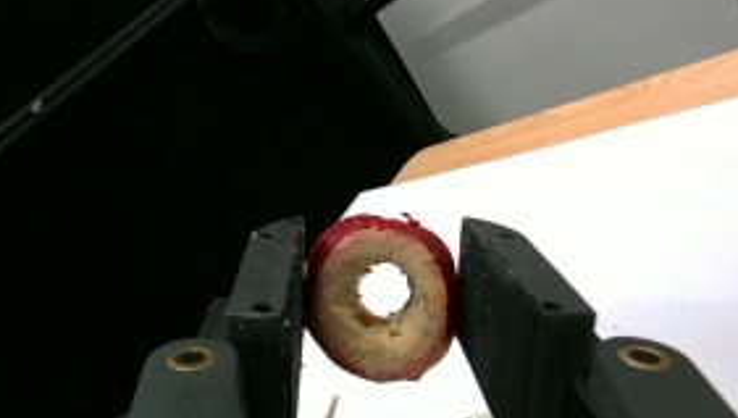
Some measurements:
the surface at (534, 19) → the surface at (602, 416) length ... 1.710 m
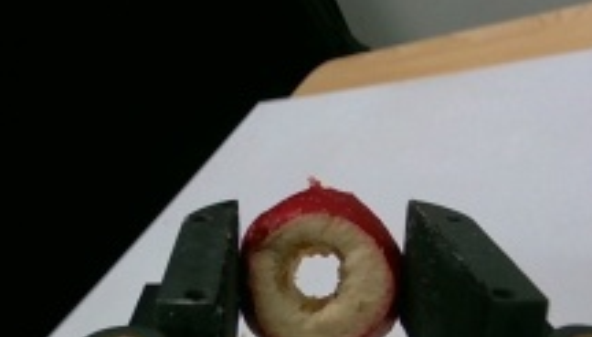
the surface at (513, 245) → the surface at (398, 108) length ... 0.202 m
